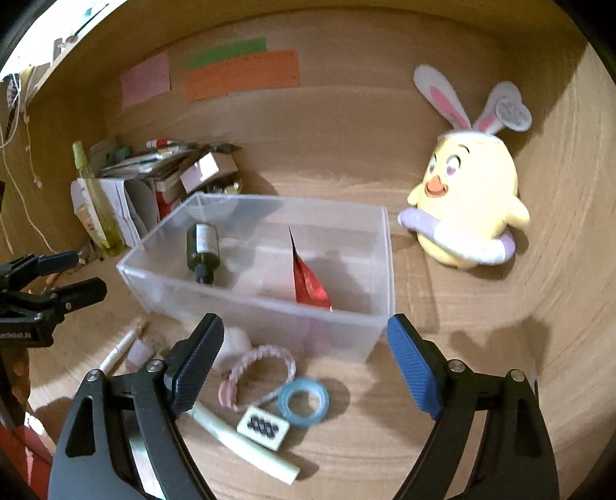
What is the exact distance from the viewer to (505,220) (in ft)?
0.621

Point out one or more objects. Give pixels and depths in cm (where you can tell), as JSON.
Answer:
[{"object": "clear plastic bin", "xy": [246, 312]}, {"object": "pink braided bracelet", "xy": [255, 375]}, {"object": "dark green bottle", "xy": [203, 249], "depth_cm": 26.0}, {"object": "pale tube", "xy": [239, 439], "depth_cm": 13.1}, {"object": "red packet", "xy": [308, 280], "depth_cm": 19.9}, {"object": "blue tape roll", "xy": [303, 402], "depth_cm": 16.9}]

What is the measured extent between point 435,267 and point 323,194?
8.60 inches

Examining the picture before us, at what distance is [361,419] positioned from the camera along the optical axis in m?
0.153

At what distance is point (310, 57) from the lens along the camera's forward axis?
0.850 ft

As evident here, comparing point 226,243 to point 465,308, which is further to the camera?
point 226,243

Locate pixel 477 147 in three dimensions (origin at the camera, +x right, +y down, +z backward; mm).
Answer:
(196, -122, -195)

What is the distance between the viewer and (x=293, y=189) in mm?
403

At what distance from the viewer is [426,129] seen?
291 millimetres

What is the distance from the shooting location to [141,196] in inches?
11.80

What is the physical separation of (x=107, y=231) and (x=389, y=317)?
0.440 metres

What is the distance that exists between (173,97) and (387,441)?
1.850 feet

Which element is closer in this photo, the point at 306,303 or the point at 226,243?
the point at 306,303

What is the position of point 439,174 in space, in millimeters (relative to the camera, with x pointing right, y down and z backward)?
(163, -98, -240)

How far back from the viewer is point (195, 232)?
0.271m

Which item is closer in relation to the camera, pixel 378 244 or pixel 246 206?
pixel 378 244

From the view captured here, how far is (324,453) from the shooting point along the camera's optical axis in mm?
133

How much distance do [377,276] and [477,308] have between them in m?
0.139
